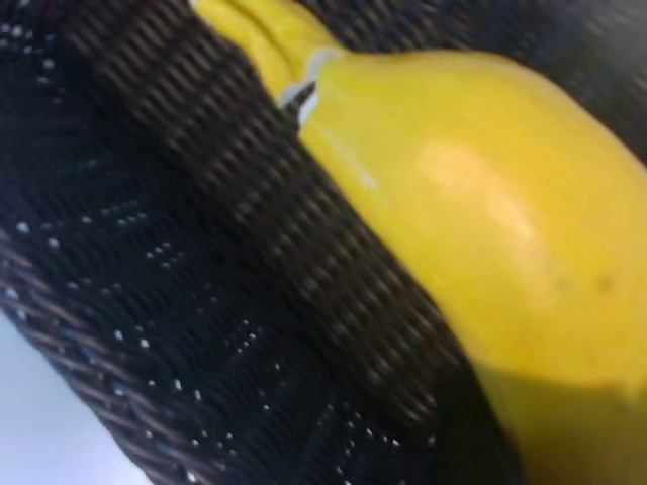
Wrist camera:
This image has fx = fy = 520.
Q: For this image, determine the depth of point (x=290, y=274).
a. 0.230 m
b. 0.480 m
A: a
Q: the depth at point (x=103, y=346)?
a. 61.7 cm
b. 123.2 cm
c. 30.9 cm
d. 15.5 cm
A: d
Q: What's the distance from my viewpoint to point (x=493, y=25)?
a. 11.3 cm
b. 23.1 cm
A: b
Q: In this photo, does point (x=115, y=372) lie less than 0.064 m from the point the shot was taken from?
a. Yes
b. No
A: b
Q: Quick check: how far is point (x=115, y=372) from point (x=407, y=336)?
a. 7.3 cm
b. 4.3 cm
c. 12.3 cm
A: c
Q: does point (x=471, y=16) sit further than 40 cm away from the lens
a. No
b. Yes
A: a
